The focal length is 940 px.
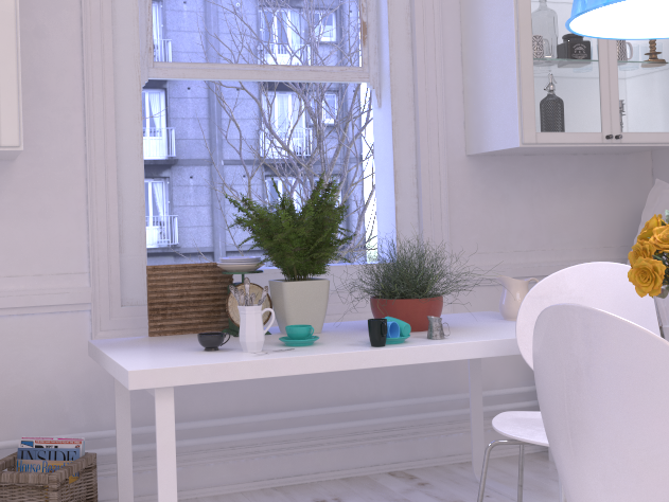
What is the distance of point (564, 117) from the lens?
3.62m

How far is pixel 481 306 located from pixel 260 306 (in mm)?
1527

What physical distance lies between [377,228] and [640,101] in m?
1.16

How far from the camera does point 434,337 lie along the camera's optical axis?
111 inches

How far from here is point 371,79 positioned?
3882 mm

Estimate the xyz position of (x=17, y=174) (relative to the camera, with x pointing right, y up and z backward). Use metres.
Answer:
(-1.11, 0.27, -3.22)

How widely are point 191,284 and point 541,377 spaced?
70.0 inches

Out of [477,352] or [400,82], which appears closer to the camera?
[477,352]

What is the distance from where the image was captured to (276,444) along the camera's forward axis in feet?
11.8

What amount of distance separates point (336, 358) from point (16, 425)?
51.9 inches

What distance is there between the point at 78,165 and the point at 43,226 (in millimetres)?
248

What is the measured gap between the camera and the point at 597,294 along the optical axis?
2615 millimetres

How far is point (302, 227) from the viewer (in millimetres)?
2976

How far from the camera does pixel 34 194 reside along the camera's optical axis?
10.6 ft

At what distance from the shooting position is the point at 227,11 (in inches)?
144

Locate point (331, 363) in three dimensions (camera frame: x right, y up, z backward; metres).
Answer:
(-0.01, -0.31, -2.59)

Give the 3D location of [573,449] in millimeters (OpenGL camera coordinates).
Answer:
(362, -301, -1472)

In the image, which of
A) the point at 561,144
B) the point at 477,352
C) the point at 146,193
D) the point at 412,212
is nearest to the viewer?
the point at 477,352

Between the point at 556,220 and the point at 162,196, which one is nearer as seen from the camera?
the point at 556,220

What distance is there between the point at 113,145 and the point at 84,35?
0.41m

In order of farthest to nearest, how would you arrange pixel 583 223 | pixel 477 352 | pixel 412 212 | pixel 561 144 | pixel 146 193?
1. pixel 146 193
2. pixel 583 223
3. pixel 412 212
4. pixel 561 144
5. pixel 477 352

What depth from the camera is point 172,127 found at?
680cm

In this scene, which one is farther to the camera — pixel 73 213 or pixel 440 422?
pixel 440 422
